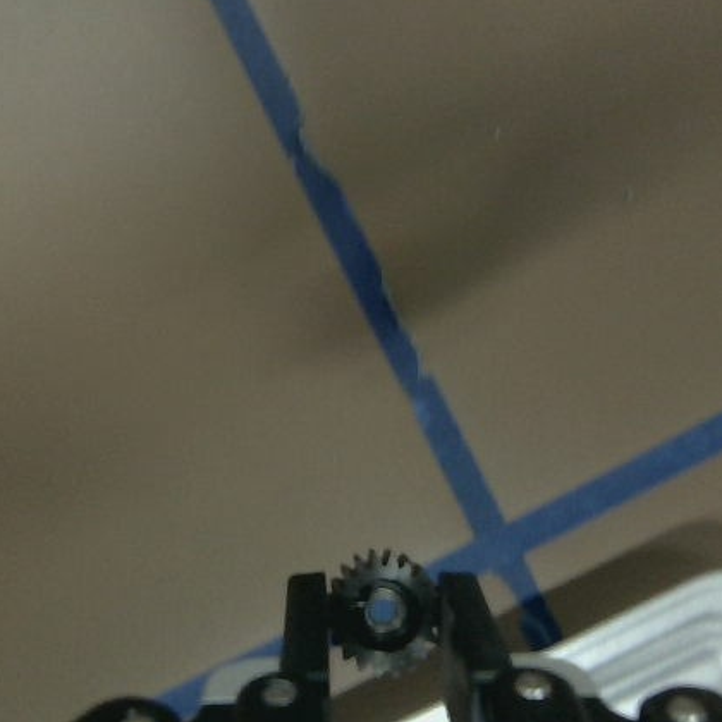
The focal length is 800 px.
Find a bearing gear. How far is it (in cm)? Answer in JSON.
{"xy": [382, 595], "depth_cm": 14.7}
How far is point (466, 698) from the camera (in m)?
0.114
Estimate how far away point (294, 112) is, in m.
0.232
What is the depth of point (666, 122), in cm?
22.3
